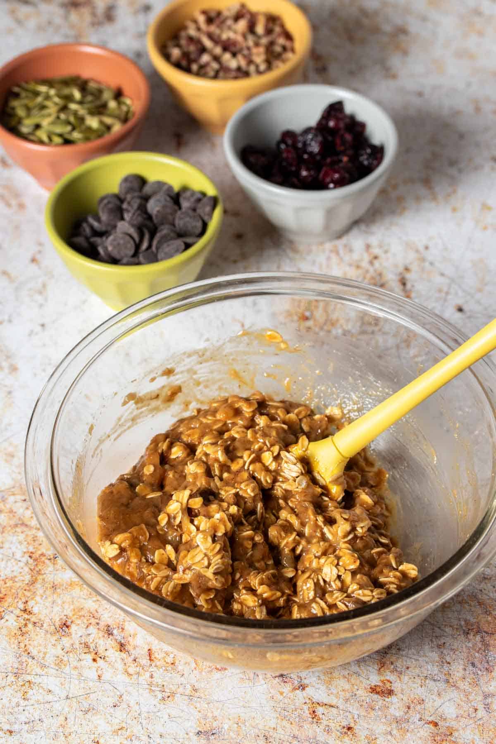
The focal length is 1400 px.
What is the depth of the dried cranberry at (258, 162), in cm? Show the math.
Edges: (262, 146), (262, 178)
Physical span ≈ 2.0 cm
Span in pixels = 178 − 146 = 32 px
Depth = focal length × physical span ÷ span in pixels = 1400 × 2.0 ÷ 32 = 87.5 cm
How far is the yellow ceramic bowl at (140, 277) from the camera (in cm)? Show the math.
Edges: (44, 218), (222, 218)
Physical span ≈ 10.7 cm
Span in pixels = 222 − 44 = 178 px
Depth = focal length × physical span ÷ span in pixels = 1400 × 10.7 ÷ 178 = 84.2 cm
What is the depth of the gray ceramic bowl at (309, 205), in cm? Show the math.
Edges: (223, 150), (397, 150)
Physical span ≈ 10.7 cm
Span in pixels = 397 − 223 = 174 px
Depth = focal length × physical span ÷ span in pixels = 1400 × 10.7 ÷ 174 = 86.1 cm
